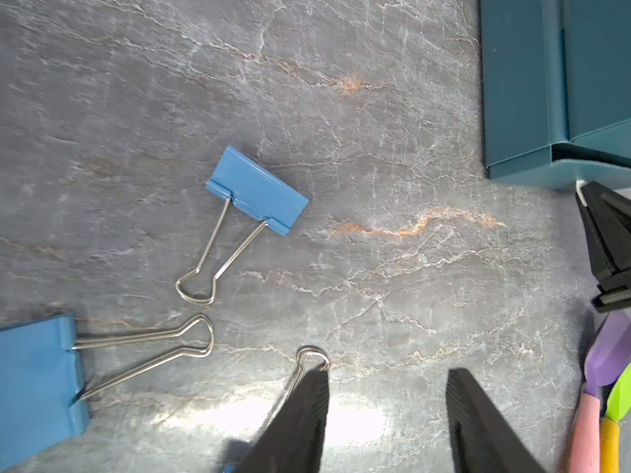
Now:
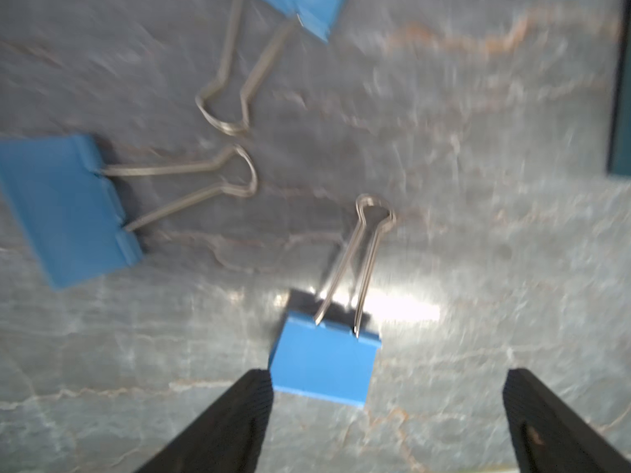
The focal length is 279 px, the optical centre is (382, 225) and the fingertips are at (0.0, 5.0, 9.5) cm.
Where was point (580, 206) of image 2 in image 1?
[476, 341]
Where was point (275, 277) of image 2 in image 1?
[216, 431]
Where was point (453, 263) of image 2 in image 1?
[378, 400]
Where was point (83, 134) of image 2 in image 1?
[66, 315]
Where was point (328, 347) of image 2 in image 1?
out of view
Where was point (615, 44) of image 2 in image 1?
[487, 228]
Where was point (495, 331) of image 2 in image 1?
[417, 462]
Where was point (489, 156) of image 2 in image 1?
[405, 307]
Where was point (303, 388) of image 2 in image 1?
out of view
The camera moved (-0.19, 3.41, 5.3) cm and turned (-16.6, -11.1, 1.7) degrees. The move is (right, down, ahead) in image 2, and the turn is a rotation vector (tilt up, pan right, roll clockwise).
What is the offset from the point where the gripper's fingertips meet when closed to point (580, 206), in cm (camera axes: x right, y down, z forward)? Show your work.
Match in image 1: (476, 341)
Lens distortion: small, but non-square pixels can throw off triangulation
Depth ≈ 19.1 cm
Right of the camera = (x − centre x) × depth / focal length = (580 − 382) × 19.1 / 279 = 13.6 cm
Down from the camera = (y − centre y) × depth / focal length = (206 − 225) × 19.1 / 279 = -1.3 cm
Offset = (right, down, depth) − fingertips = (13.6, -1.3, 19.1) − (0.0, 5.0, 9.5) = (13.6, -6.3, 9.6) cm
Between the fingers? no
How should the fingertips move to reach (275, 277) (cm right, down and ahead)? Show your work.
Match in image 1: (216, 431)
Lens distortion: small, but non-square pixels can throw off triangulation
Depth ≈ 14.3 cm
Right of the camera ≈ -5.5 cm
Down from the camera ≈ 2.5 cm
Offset = (right, down, depth) − fingertips = (-5.5, 2.5, 14.3) − (0.0, 5.0, 9.5) = (-5.5, -2.5, 4.8) cm
Between the fingers? no
